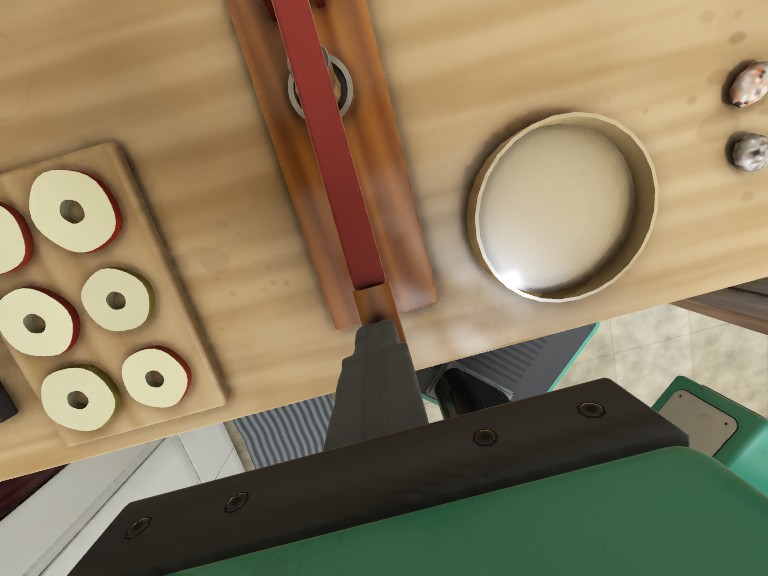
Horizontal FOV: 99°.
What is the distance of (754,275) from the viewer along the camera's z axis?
319 mm

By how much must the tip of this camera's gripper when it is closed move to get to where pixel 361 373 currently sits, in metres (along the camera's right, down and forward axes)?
(-0.006, 0.002, -0.059)

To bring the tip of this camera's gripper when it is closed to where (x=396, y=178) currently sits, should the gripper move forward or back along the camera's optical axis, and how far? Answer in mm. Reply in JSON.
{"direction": "forward", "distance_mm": 87}

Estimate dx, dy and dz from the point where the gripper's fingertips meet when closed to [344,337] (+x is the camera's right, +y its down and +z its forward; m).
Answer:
(-0.037, 0.018, 0.137)

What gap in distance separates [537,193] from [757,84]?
185 millimetres

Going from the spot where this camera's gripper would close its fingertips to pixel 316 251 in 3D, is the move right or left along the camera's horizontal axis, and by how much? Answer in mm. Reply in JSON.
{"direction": "left", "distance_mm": 56}

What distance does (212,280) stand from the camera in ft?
0.995

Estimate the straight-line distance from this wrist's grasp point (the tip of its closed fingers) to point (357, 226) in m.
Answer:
0.067

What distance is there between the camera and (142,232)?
0.912 feet

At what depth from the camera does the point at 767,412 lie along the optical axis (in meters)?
1.372

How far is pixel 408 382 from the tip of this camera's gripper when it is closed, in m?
0.073

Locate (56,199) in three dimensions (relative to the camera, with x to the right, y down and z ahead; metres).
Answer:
(-0.263, -0.071, 0.262)

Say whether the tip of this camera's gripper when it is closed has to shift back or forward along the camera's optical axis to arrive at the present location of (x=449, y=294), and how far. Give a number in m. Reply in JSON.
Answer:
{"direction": "forward", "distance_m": 0.131}

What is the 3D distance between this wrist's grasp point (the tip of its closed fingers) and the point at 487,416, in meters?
0.118

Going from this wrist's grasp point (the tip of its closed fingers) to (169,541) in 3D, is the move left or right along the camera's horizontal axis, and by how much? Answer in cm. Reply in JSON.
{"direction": "left", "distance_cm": 3.7}

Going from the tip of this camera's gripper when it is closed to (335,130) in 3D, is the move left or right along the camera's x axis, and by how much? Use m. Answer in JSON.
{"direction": "left", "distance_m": 0.025}

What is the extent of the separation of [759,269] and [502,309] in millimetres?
253

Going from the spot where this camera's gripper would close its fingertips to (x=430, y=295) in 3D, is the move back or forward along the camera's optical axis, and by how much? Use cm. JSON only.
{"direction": "forward", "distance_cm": 11.2}

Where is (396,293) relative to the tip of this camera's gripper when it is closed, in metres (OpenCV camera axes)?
(0.013, -0.025, 0.110)

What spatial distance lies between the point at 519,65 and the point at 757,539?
1.061ft
